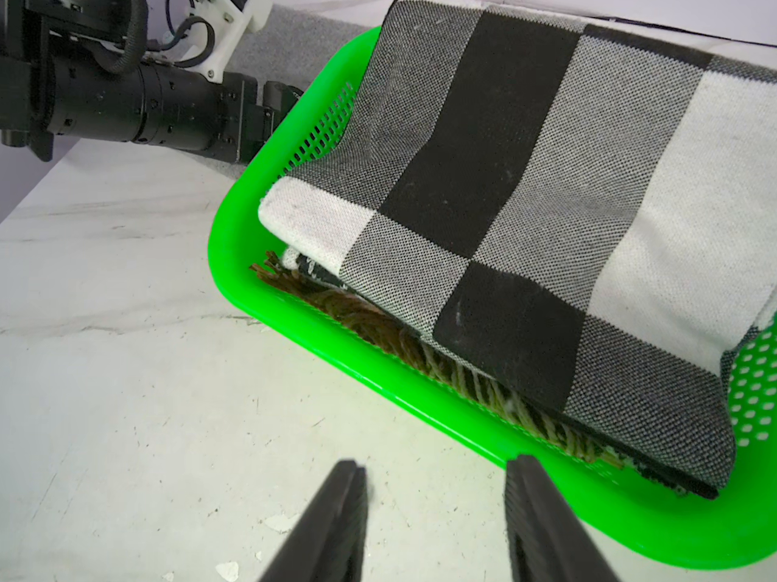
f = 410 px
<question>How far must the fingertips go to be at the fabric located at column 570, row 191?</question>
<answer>approx. 0.218 meters</answer>
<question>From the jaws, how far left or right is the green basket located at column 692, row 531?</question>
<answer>0.114 meters to the right</answer>
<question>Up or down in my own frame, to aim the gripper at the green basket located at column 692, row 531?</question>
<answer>down</answer>
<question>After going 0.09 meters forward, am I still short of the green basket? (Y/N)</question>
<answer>N</answer>
